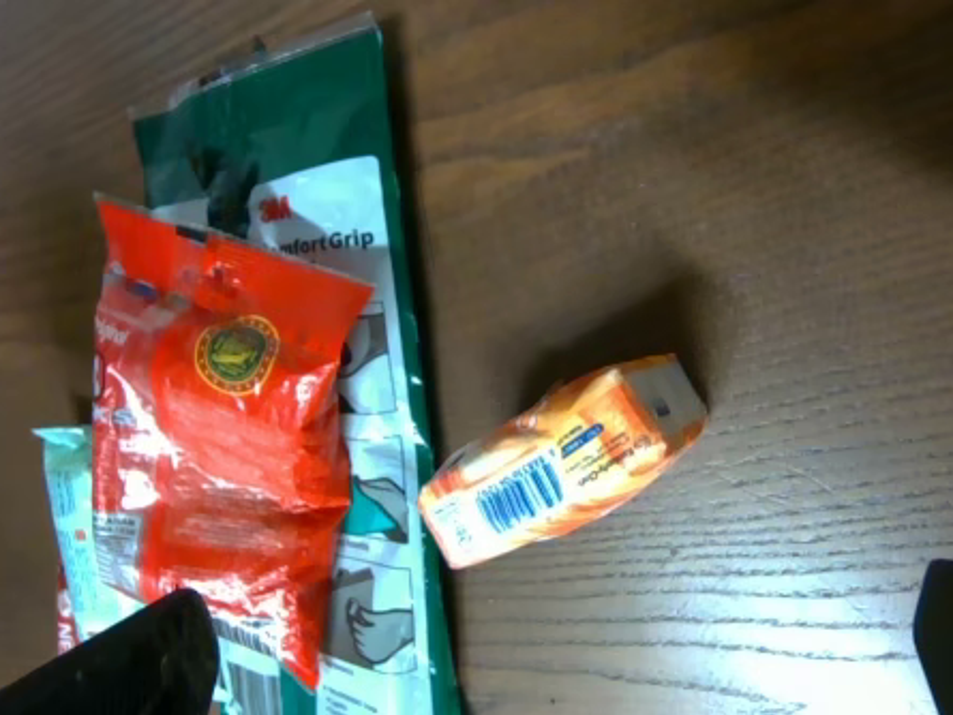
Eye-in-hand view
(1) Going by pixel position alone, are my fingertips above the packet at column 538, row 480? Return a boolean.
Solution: False.
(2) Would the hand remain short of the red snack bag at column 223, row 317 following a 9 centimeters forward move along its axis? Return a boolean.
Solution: true
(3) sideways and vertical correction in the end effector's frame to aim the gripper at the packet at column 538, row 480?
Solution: The sideways and vertical offset from the gripper's axis to the packet at column 538, row 480 is 0.3 centimeters left and 2.5 centimeters down.
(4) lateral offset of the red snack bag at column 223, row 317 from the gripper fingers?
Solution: The left-right offset of the red snack bag at column 223, row 317 with respect to the end effector is 10.6 centimeters left.
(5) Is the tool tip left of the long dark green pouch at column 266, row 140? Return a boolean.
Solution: false
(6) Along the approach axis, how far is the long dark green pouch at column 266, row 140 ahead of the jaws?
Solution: Along the gripper's pointing direction, the long dark green pouch at column 266, row 140 lies ahead of the fingertips by 19.5 centimeters.
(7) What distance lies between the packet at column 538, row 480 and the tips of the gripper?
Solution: The straight-line distance between the gripper tips and the packet at column 538, row 480 is 8.3 centimeters.
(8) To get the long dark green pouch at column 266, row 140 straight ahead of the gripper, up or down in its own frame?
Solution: In the gripper's frame, the vertical direction toward the long dark green pouch at column 266, row 140 is up.
